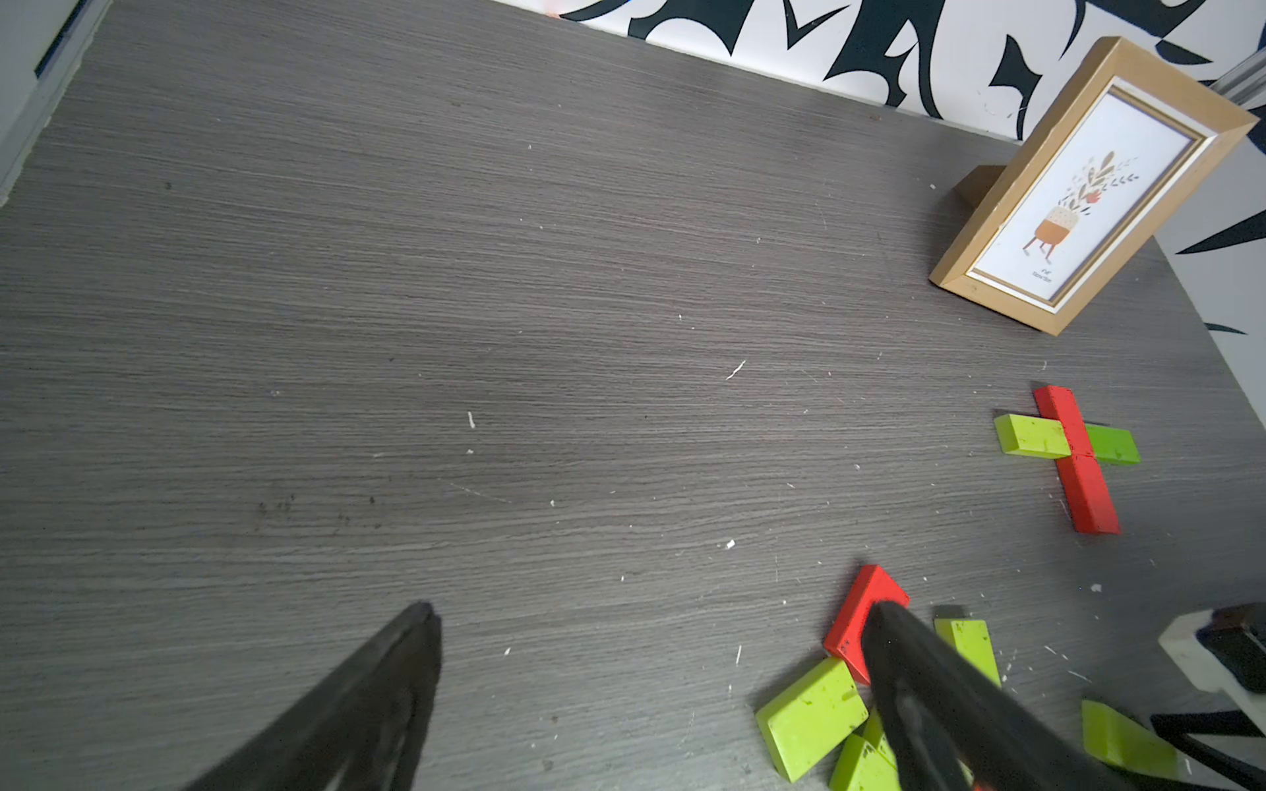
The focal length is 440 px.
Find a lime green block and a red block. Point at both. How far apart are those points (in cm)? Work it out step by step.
Lime green block: pixel (806, 720), depth ≈ 24.2 cm
Red block: pixel (1092, 509), depth ≈ 36.1 cm
Difference in the image plane ≈ 28.8 cm
Depth difference = 36.1 - 24.2 = 11.9 cm
Straight-line distance = √(difference in the image plane² + depth difference²) = √(28.8² + 11.9²) = 31.2 cm
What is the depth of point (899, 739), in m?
0.09
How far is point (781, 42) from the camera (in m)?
0.50
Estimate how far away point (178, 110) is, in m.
0.29
